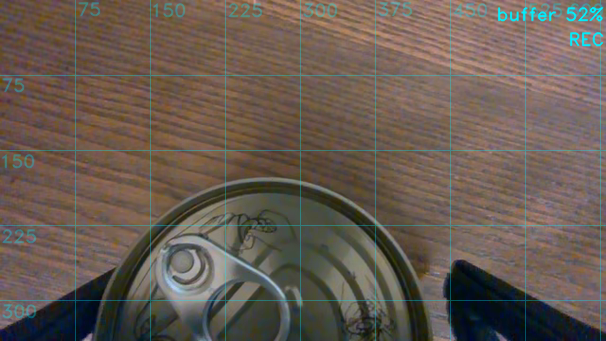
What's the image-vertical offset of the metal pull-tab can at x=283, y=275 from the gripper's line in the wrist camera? A correction of 1.7 cm up.
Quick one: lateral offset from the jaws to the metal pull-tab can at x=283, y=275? 0.4 cm left or so.
